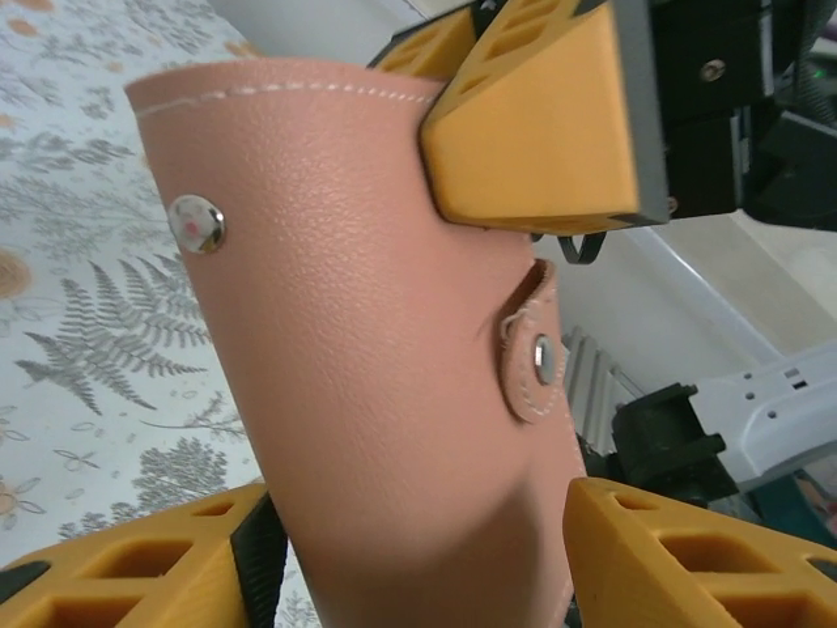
In which lateral direction, left or right, does the metal stud seen at (x=196, y=221) sit relative to the gripper?

left

What do the fingertips have to move, sideways, up/down and forward/back, to reach the leather seen at (x=356, y=310)? A rough figure will do.

1 centimetre to the left / 4 centimetres up / 1 centimetre back

Point the gripper at the metal stud seen at (x=196, y=221): going by the camera picture, up or down?

up

